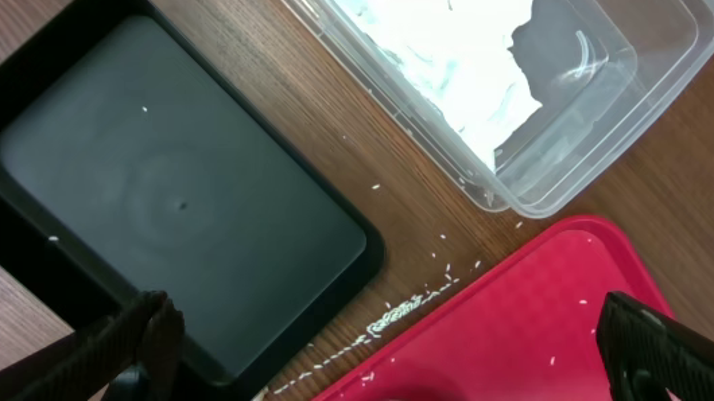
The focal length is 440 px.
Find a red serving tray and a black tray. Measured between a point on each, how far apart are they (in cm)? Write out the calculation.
Red serving tray: pixel (501, 347), depth ~ 36.2 cm
Black tray: pixel (139, 190), depth ~ 32.0 cm
Gap across the image ~ 30.8 cm
Depth gap = 36.2 - 32.0 = 4.2 cm
Straight-line distance = sqrt(gap across the image**2 + depth gap**2) = sqrt(30.8**2 + 4.2**2) = 31.1 cm
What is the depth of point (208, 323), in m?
0.33
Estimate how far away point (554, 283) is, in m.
0.37
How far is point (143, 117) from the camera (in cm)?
31.8
